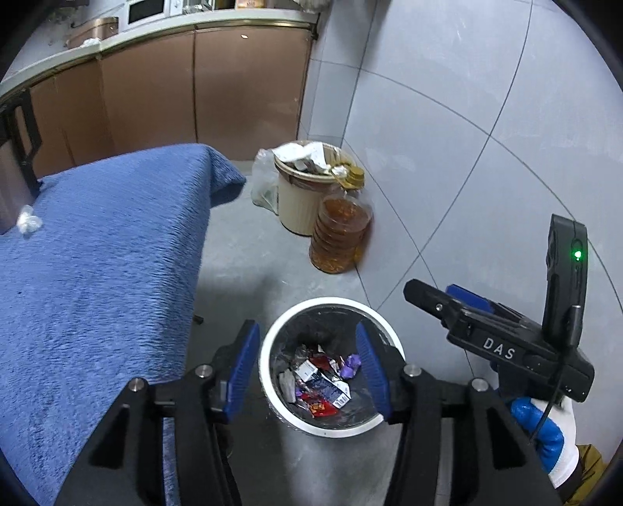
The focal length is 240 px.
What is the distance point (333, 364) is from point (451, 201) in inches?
16.22

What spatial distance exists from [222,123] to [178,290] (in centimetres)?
91.9

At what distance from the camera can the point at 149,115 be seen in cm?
70.6

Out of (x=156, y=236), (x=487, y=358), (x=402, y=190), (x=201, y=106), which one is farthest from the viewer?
(x=201, y=106)

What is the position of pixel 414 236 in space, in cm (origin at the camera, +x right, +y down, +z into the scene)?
(23.9, -5.6, 50.2)

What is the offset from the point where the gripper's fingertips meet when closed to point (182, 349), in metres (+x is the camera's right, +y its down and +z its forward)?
(-0.114, 0.045, 0.054)

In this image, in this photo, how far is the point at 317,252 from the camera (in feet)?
2.496

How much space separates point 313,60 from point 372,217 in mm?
634

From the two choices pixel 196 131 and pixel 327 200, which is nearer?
pixel 327 200

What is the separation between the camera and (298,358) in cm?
46.6

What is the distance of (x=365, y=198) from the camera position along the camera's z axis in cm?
72.2

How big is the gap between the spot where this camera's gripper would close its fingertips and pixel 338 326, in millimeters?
358

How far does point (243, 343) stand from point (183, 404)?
0.041 meters

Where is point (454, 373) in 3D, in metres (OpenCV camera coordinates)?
(0.290, 0.221, 0.369)

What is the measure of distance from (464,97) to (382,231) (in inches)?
16.68

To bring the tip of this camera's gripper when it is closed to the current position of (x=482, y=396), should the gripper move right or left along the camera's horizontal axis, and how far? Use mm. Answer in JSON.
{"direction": "right", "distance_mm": 61}

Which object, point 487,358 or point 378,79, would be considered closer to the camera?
point 487,358

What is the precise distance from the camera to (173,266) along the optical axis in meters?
0.201

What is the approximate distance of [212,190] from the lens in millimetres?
388

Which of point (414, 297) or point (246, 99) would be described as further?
point (246, 99)

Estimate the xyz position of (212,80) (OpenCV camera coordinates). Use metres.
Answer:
(-0.373, -0.710, 0.679)

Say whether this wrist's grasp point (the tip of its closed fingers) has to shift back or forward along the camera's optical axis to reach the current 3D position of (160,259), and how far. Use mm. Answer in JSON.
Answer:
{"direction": "forward", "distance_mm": 62}

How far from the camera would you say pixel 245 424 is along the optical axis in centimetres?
47.0

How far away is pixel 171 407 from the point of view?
62 millimetres

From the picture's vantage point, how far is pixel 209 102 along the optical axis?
754mm

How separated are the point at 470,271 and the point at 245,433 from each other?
0.598 metres

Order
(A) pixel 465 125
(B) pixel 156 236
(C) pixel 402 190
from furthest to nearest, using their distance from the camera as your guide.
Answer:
(C) pixel 402 190
(A) pixel 465 125
(B) pixel 156 236
